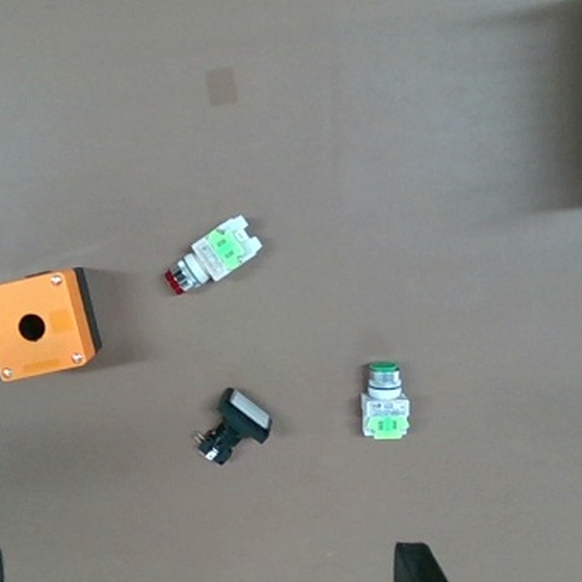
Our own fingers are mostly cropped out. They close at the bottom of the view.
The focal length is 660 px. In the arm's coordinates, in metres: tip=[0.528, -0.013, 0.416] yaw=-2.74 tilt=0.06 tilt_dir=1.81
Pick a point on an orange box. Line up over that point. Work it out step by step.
Orange box: pixel (39, 327)
Where the gripper would land: (239, 306)
Offset right in the picture ≈ -0.160 m
Offset up in the picture ≈ -0.007 m
Picture right, in the arm's axes = (cos(yaw), sin(yaw)) = (cos(-2.74), sin(-2.74)) = (-0.920, -0.391)
Picture up, in the arm's axes = (-sin(yaw), cos(yaw)) = (0.391, -0.920)
Move = offset right × picture right + offset up × picture up = -0.160 × (-0.920, -0.391) + (-0.007) × (0.391, -0.920) = (0.144, 0.069) m
Goal = tip + move = (0.528, -0.013) + (0.144, 0.069) = (0.672, 0.056) m
Distance to move = √(0.144² + 0.069²) = 0.160 m
Lined up before moving (within 0.02 m)? 0.160 ≥ 0.02, so no
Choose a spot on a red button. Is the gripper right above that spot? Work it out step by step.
Red button: pixel (210, 257)
Where the gripper would land: (239, 306)
Offset right in the picture ≈ -0.022 m
Offset up in the picture ≈ 0.045 m
Picture right, in the arm's axes = (cos(yaw), sin(yaw)) = (cos(-2.74), sin(-2.74)) = (-0.920, -0.391)
Picture up, in the arm's axes = (-sin(yaw), cos(yaw)) = (0.391, -0.920)
Move = offset right × picture right + offset up × picture up = -0.022 × (-0.920, -0.391) + 0.045 × (0.391, -0.920) = (0.038, -0.033) m
Goal = tip + move = (0.528, -0.013) + (0.038, -0.033) = (0.566, -0.046) m
Distance to move = √(0.038² + (-0.033)²) = 0.050 m
Lined up (within 0.02 m)? 0.050 ≥ 0.02, so no
